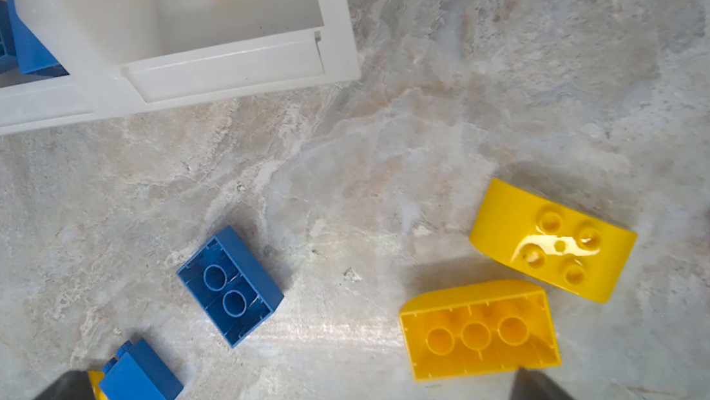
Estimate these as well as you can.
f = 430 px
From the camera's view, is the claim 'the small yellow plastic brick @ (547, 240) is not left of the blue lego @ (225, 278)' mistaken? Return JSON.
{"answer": "no"}

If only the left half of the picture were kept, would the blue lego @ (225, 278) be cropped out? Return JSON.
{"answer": "no"}

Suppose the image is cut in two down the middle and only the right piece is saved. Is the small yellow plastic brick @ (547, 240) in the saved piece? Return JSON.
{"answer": "yes"}

